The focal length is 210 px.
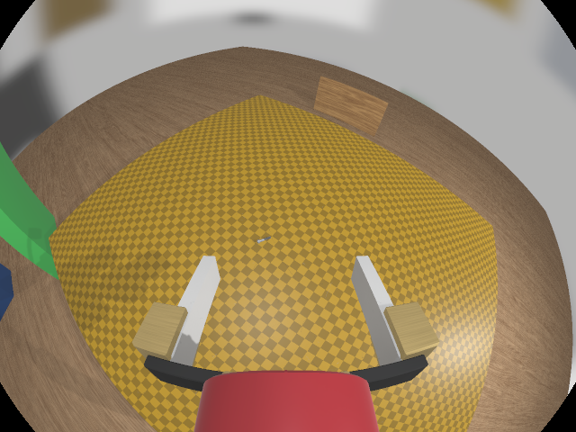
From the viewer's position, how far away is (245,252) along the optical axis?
251mm

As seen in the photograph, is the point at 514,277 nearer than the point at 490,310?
No

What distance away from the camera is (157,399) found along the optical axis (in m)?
0.127

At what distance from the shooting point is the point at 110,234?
231 millimetres

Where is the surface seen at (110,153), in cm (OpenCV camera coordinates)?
(-147.4, -51.9, 121.3)

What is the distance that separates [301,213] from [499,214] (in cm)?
256.8

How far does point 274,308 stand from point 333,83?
192.7 centimetres

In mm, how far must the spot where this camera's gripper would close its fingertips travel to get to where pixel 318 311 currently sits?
124

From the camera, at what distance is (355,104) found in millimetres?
1605

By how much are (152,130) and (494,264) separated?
216.8cm

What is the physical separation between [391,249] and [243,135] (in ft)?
1.144

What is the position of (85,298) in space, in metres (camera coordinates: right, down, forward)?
(-0.277, 0.112, 0.168)

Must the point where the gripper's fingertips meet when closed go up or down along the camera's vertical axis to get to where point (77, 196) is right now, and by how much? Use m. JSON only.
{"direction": "up", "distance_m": 0.171}

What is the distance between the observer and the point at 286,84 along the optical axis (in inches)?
90.29

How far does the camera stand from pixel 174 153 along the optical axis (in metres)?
0.347

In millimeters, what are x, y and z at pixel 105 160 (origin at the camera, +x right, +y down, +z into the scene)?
(-1459, -443, 1160)

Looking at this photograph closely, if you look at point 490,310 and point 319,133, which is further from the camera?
point 319,133

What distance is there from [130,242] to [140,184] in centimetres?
11.5

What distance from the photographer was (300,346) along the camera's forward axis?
19.2cm

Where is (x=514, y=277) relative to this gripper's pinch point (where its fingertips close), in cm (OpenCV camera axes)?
(198.4, 50.8, 83.4)

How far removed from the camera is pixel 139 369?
14.2 centimetres

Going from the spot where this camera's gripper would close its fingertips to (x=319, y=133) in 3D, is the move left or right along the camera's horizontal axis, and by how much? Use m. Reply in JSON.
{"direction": "right", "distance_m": 0.074}

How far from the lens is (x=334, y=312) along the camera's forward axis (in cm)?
21.8

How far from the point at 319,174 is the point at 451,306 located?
316 millimetres

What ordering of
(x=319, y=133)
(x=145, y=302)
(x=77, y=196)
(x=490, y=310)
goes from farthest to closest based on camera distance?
(x=77, y=196) → (x=319, y=133) → (x=490, y=310) → (x=145, y=302)

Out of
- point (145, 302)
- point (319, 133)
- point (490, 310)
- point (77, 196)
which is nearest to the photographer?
point (145, 302)

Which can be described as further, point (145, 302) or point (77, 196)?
point (77, 196)
